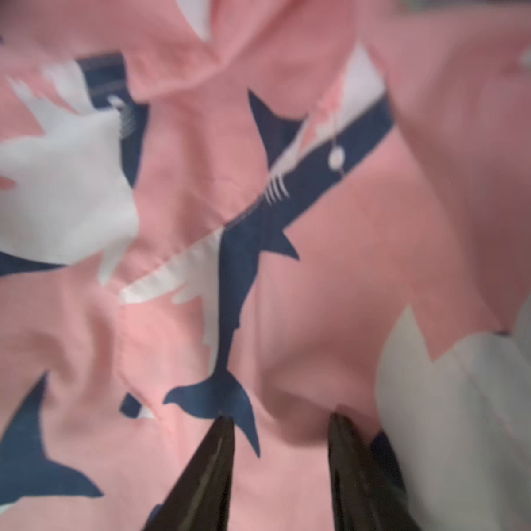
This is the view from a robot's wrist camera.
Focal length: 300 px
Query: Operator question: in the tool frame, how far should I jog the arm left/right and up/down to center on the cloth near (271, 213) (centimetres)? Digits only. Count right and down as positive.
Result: -0.1, -5.7
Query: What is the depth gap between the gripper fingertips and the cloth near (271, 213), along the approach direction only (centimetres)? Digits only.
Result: 3.6
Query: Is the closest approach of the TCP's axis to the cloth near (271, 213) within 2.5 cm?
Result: Nope
